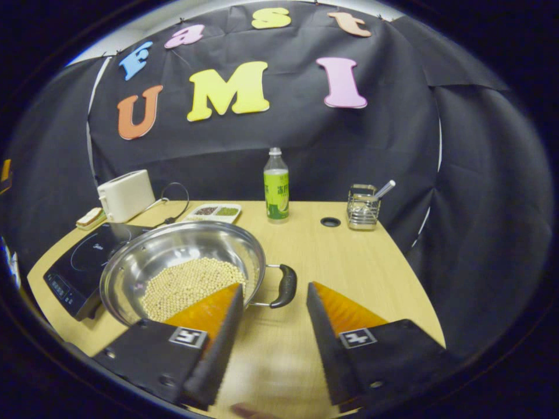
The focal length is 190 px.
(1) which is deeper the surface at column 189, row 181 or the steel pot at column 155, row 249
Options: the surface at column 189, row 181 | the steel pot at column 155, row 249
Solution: the surface at column 189, row 181
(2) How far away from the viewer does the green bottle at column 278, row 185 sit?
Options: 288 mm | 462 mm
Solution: 462 mm
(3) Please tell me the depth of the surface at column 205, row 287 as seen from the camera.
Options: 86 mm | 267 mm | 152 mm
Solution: 267 mm
